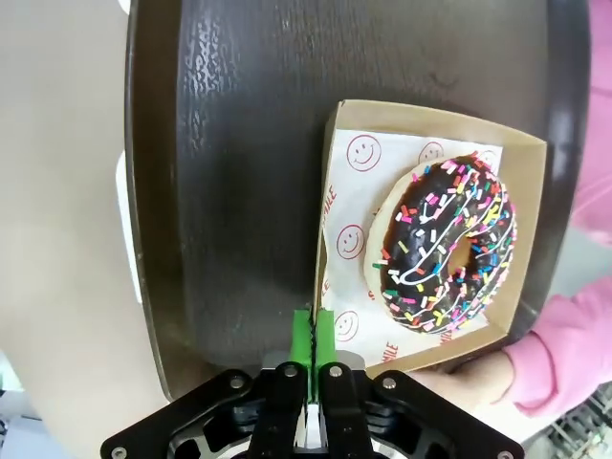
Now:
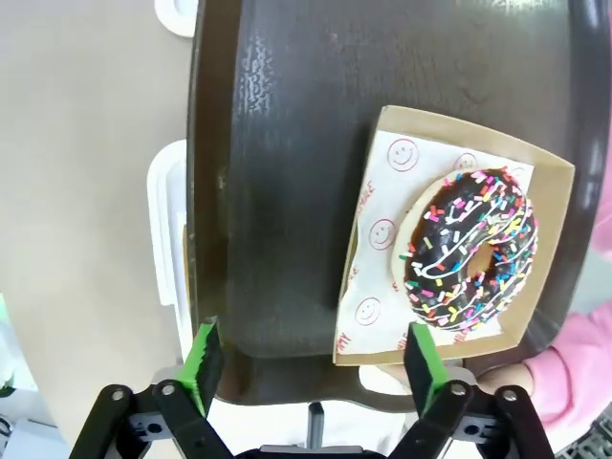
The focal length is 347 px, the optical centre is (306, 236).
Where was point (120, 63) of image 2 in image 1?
[82, 56]
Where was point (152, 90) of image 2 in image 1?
[115, 81]
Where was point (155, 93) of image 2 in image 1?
[118, 84]
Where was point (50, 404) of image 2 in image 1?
[38, 405]
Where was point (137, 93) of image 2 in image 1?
[100, 85]
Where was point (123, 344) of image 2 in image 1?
[104, 341]
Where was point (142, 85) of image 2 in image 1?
[104, 77]
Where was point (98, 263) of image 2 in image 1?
[71, 261]
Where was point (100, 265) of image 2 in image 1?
[74, 263]
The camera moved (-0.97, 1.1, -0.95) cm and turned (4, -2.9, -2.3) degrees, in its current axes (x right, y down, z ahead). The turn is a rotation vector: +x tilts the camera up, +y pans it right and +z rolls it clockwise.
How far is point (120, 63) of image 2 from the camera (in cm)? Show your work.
Match in image 1: (82, 56)
Lens distortion: too large to triangulate
Estimated depth ≈ 29.6 cm
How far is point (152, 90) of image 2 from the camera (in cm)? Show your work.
Match in image 1: (115, 81)
Lens distortion: too large to triangulate
Estimated depth ≈ 31.4 cm
